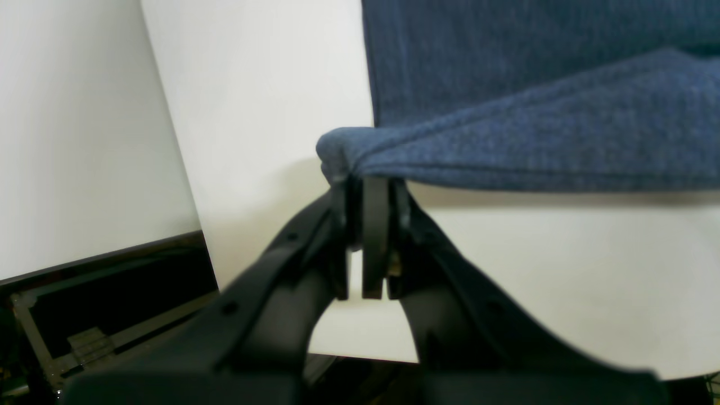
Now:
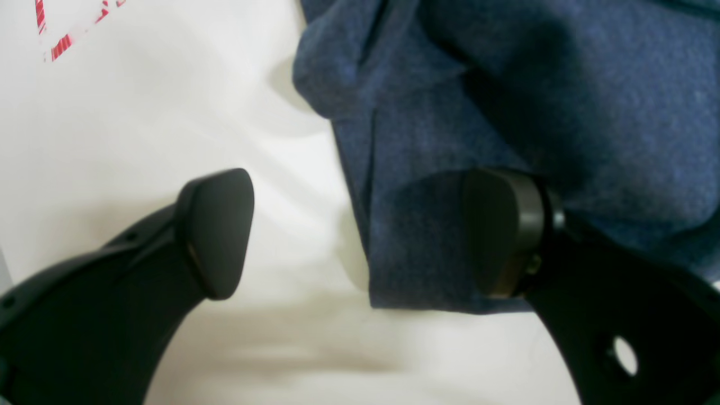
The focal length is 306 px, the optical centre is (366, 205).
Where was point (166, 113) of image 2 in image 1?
out of view
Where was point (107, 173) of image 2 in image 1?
[262, 53]
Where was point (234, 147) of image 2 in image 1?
[354, 15]
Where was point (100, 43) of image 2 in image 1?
out of view
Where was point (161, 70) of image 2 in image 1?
out of view
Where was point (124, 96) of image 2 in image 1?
out of view
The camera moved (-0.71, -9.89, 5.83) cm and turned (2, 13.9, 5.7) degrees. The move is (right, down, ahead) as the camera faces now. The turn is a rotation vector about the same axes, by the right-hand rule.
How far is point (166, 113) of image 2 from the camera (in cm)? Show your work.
In image 1: out of view, so can't triangulate
Depth by eye ≈ 17.4 cm
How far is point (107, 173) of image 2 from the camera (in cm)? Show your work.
In image 1: (262, 53)
Lens distortion: small
Corrected for the turn = (262, 53) rotated by (-2, -13.9, -5.7) degrees = (156, 64)
Parallax in y = 64 − 173 = -109 px
Pixels from centre = 64 − 205 = -141 px
Depth = (focal length × move down − pixels from centre × move ahead) ÷ parallax = (306 × (-9.89) − (-141) × 5.83) ÷ (-109) = (-3026.34 − (-822.03)) ÷ (-109) = -2204.31 ÷ (-109) = 20.2 cm
